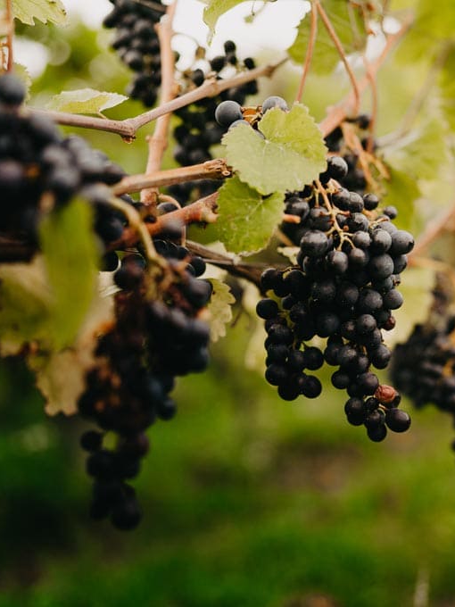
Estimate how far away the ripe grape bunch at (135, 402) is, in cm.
52.9
